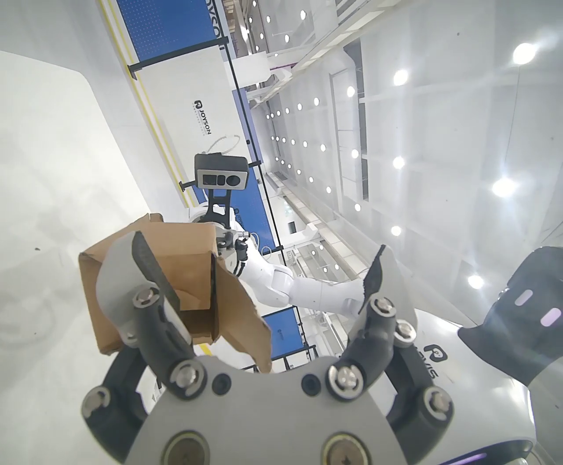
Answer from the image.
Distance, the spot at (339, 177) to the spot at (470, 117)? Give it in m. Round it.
3.26 meters
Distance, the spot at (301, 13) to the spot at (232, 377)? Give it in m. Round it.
6.56 meters
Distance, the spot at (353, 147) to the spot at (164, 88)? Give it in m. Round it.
4.26 meters
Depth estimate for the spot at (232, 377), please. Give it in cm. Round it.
6 centimeters
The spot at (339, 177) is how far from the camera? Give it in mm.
5847 millimeters
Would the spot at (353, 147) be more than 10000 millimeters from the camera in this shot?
nope
